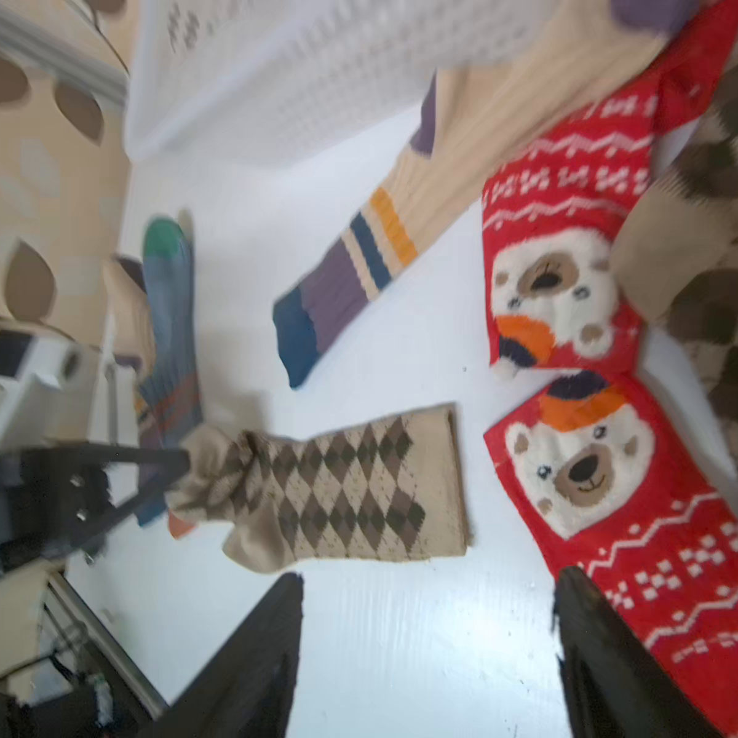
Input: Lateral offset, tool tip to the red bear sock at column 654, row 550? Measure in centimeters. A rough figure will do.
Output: 9 cm to the right
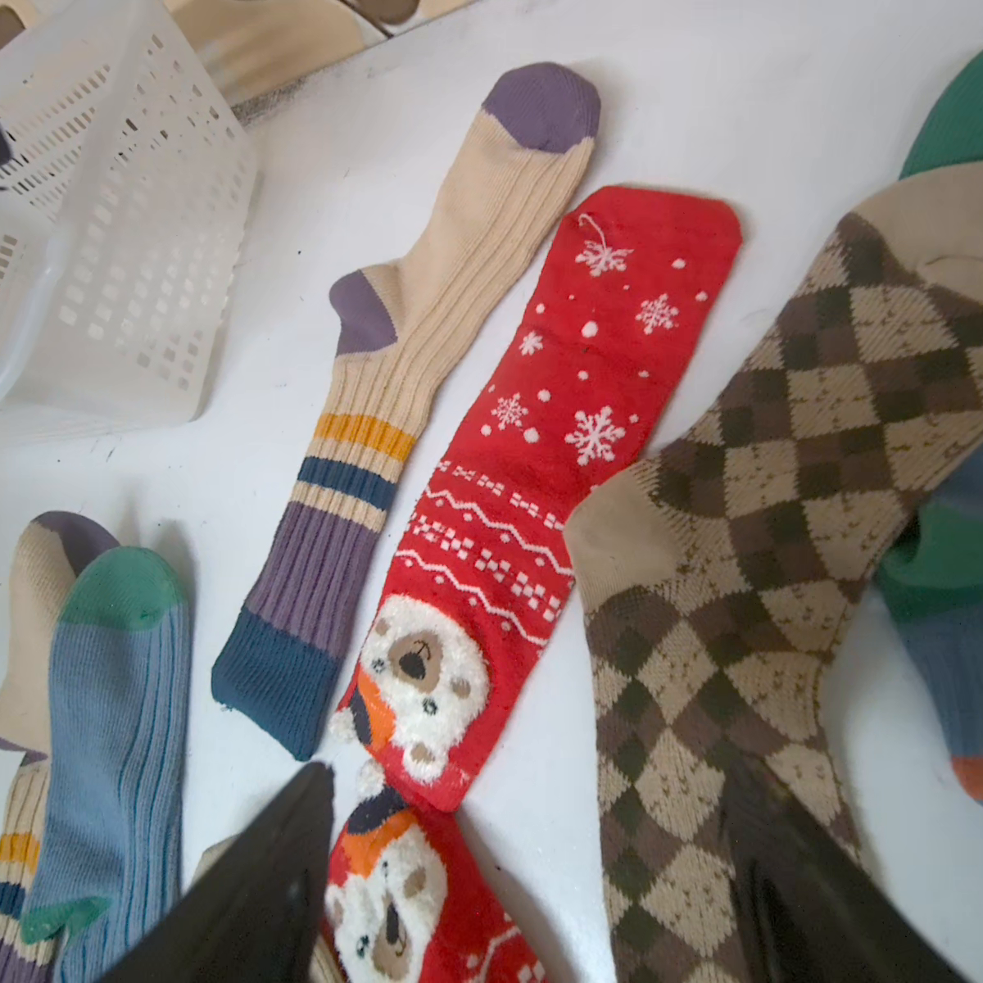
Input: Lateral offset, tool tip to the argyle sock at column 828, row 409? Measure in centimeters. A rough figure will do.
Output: 10 cm to the right
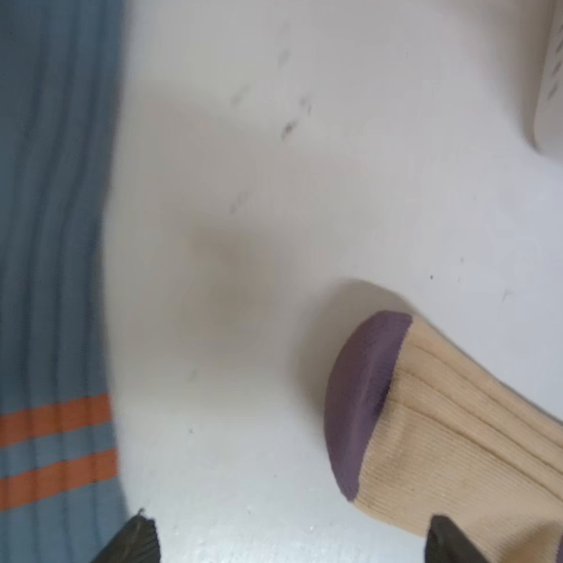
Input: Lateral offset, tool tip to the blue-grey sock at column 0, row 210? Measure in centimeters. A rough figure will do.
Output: 10 cm to the left
